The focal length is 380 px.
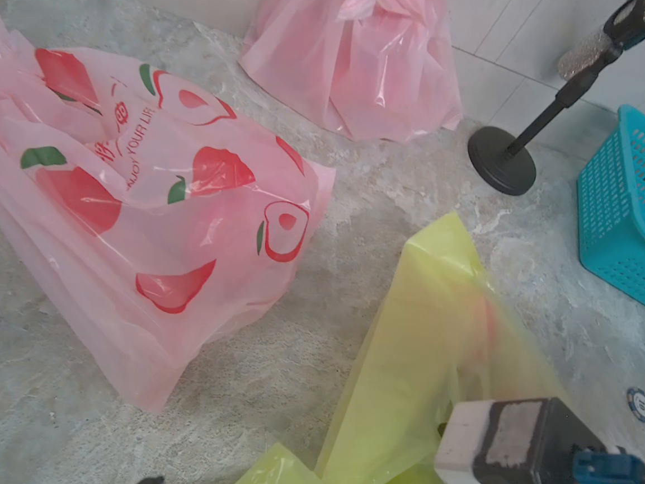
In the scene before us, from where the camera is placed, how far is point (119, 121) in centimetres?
25.6

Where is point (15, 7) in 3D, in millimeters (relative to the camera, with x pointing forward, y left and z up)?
(407, 313, 223)

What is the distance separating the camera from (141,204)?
0.255 metres

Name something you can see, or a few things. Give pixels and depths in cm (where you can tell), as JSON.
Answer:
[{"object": "plain pink bag", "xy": [361, 40], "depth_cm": 38.6}, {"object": "plastic bag", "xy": [418, 342]}, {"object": "printed pink bag", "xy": [151, 204], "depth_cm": 25.6}, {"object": "black stand", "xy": [499, 164], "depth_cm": 54.5}, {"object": "apple", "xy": [489, 326]}, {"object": "basket", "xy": [608, 197], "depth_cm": 50.8}]

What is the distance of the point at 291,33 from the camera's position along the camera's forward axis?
0.400 m

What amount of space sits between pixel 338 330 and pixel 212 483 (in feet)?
0.513

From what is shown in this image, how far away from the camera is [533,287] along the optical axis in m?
0.467

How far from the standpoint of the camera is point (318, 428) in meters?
0.306

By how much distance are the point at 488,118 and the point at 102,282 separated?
617 mm

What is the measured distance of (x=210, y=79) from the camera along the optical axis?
45.0 centimetres

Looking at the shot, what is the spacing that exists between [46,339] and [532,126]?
591 millimetres

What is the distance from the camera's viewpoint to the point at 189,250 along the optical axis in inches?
10.17

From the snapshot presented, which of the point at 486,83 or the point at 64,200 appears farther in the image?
the point at 486,83

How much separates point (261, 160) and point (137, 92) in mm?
91

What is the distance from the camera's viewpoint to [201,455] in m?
0.270

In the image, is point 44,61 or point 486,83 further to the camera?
point 486,83

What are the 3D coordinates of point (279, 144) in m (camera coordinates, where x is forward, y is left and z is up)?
(0.308, 0.035, 0.071)

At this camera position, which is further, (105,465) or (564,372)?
(564,372)
